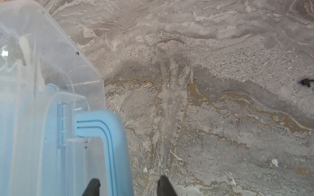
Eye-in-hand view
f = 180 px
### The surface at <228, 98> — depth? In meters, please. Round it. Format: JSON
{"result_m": 0.24}

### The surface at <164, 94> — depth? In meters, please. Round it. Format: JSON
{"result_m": 0.26}

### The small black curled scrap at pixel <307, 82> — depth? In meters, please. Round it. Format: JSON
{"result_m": 0.22}

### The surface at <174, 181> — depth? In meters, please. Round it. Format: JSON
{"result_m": 0.24}

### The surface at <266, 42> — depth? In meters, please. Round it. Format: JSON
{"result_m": 0.24}

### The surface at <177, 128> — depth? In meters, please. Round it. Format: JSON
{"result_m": 0.25}

